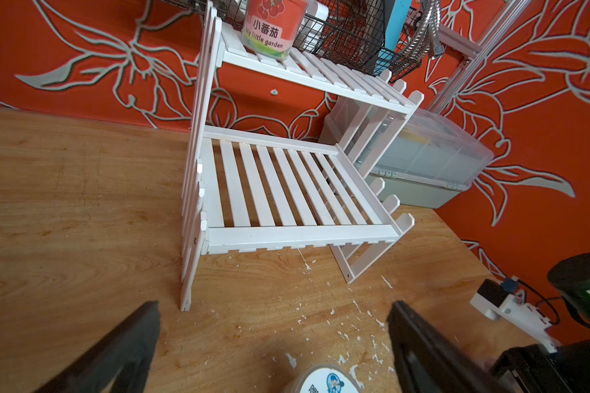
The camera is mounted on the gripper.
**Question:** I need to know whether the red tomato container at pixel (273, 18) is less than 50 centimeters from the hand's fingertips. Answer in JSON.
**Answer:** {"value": true}

